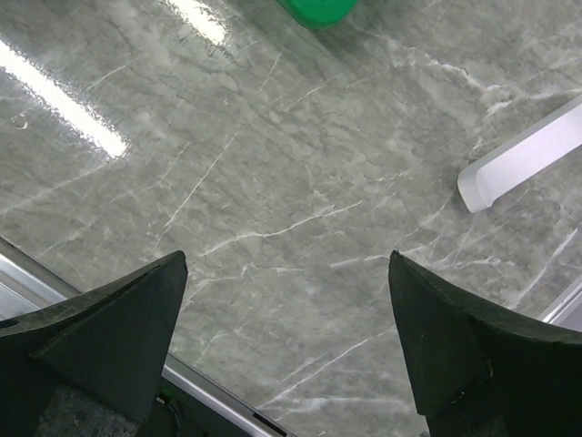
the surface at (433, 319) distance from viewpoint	4 in
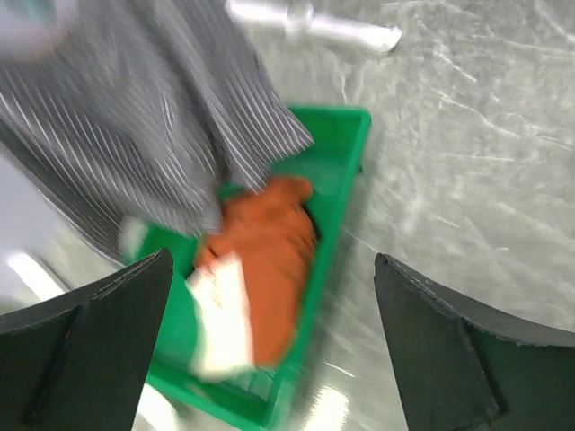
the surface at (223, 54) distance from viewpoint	12 in
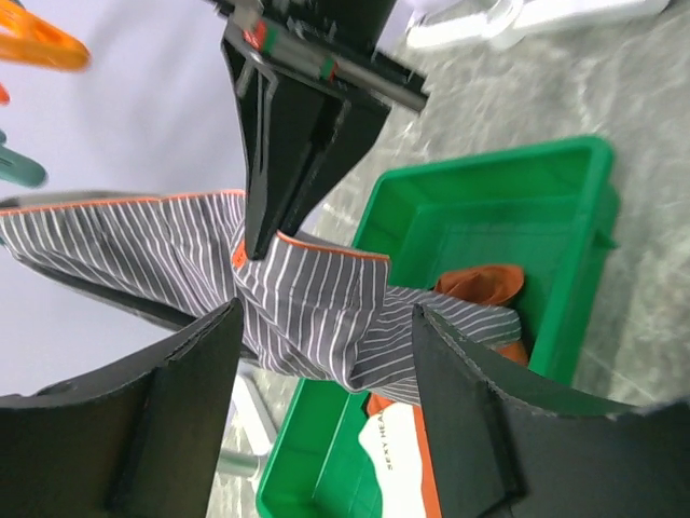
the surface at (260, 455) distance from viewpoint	19 in
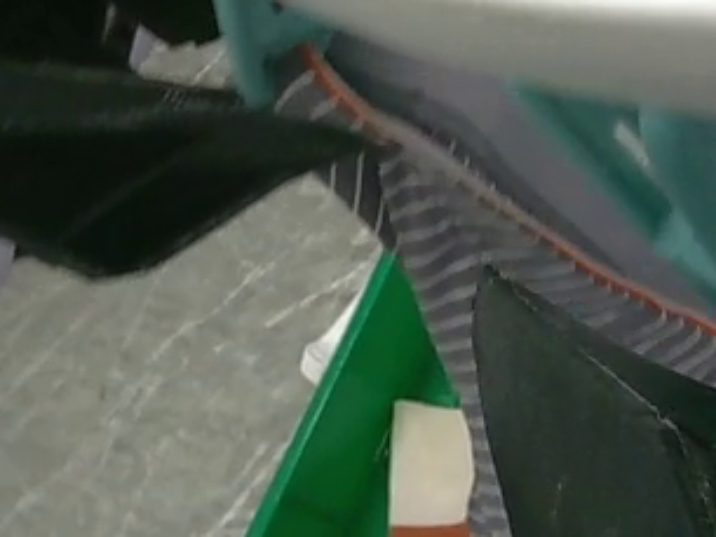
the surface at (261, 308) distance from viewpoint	26 in
